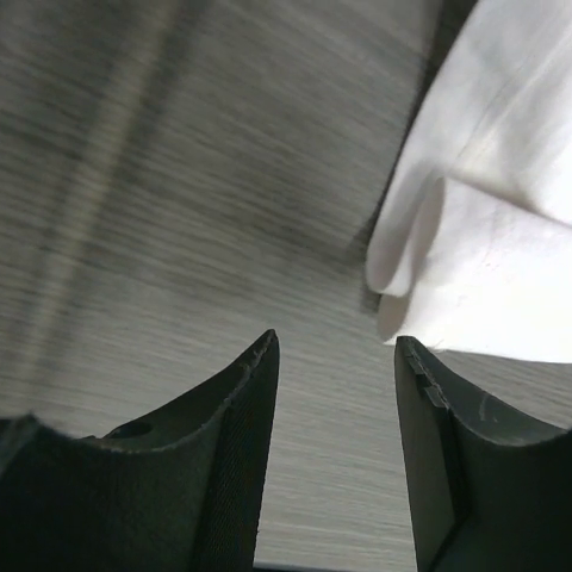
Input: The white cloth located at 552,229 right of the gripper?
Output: yes
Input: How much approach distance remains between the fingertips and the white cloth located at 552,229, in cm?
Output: about 3.0 centimeters
